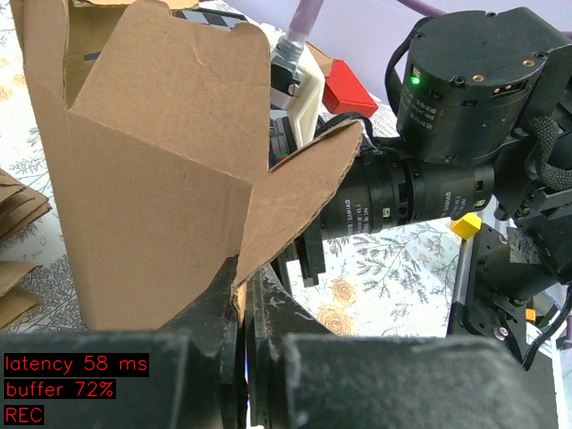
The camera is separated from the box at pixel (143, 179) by 14.8 cm.
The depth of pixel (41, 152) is 34.6 cm.
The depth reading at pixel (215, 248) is 14.4 cm.
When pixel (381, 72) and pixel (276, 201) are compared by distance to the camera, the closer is pixel (276, 201).
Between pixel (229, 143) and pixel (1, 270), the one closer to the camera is pixel (229, 143).
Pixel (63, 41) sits 14.8 cm from the camera.
